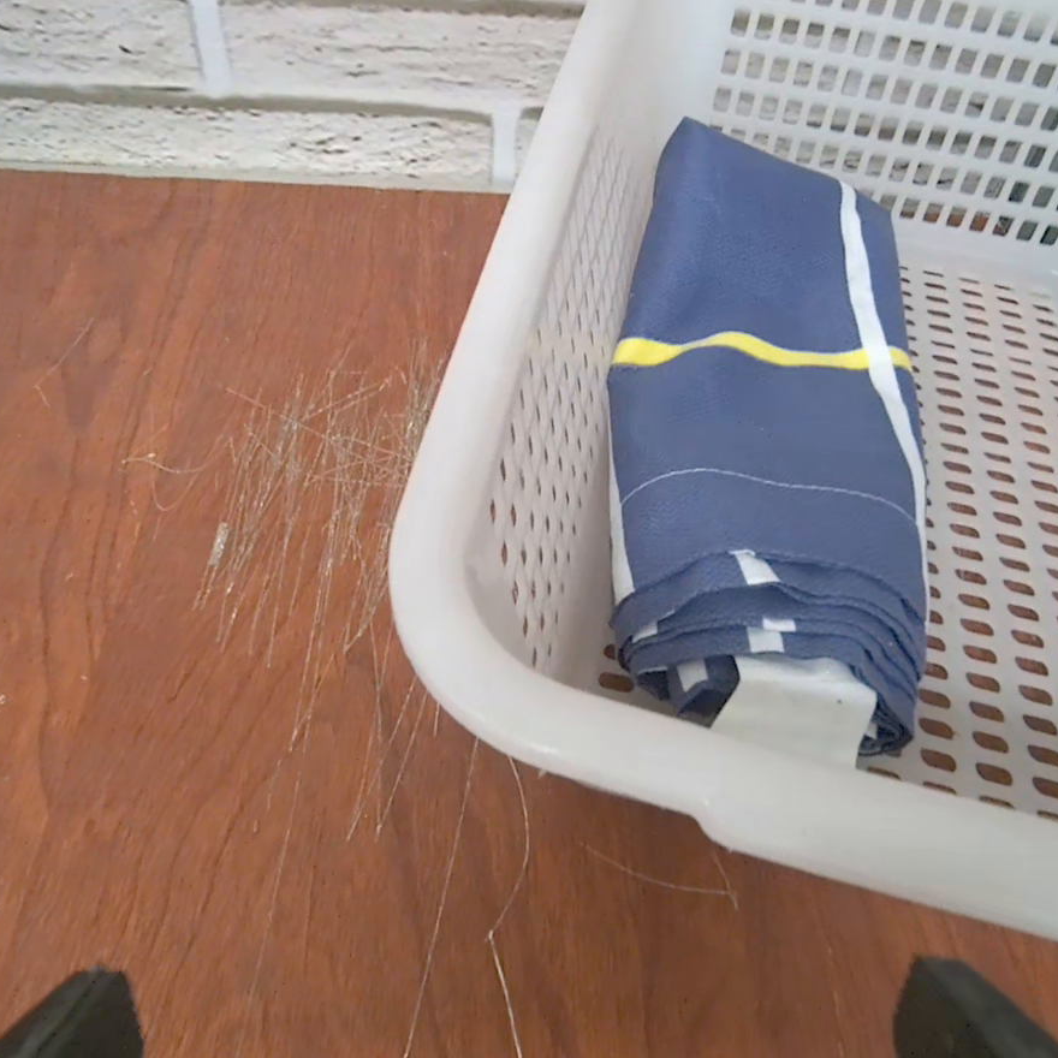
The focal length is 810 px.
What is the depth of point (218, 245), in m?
0.356
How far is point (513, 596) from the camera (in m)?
0.186
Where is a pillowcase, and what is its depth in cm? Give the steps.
Position in the image: (765, 434)
Edge pixels: (609, 445), (919, 441)
Apparent size = √((919 - 609)² + (445 - 441)²) = 310 px
Real size ≈ 9.2 cm
Depth = focal length · real size / apparent size = 810 · 9.2 / 310 = 24.0 cm
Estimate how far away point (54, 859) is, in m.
0.211
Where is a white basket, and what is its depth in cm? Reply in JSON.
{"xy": [655, 772], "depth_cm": 12.7}
